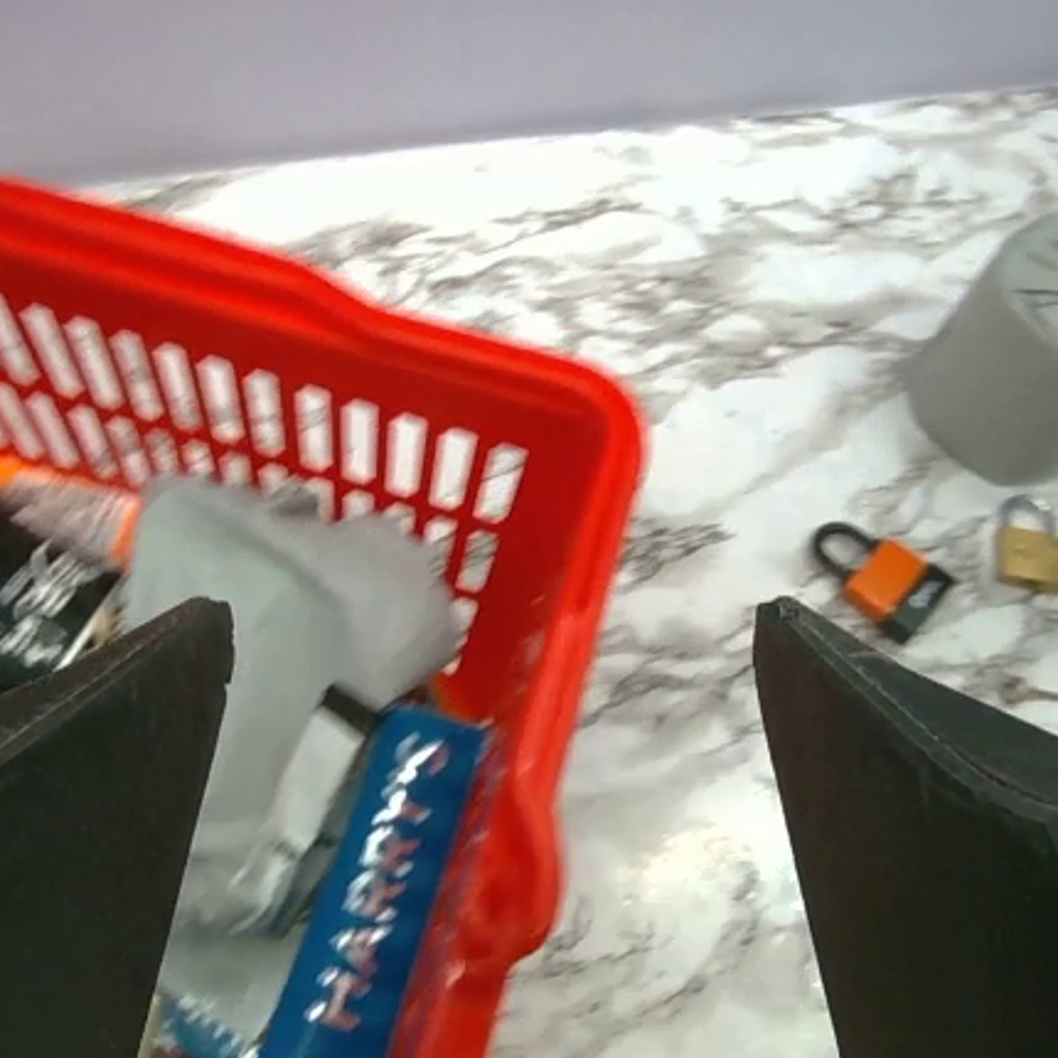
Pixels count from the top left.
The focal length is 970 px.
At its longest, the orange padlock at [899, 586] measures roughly 0.073 meters.
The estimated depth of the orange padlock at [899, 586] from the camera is 0.496 meters.
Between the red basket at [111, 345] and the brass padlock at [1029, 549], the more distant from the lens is the brass padlock.
